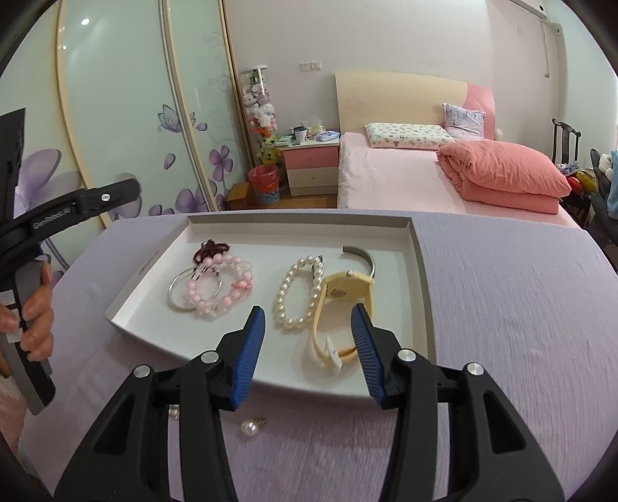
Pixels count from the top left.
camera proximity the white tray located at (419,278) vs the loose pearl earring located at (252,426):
The loose pearl earring
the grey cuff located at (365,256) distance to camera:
26 centimeters
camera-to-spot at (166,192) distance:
117 centimeters
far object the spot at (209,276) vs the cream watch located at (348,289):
The spot at (209,276)
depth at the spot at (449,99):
149 centimeters
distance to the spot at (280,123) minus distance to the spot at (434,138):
57 centimeters
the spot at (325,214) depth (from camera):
30 centimeters
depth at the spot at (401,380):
7 centimeters
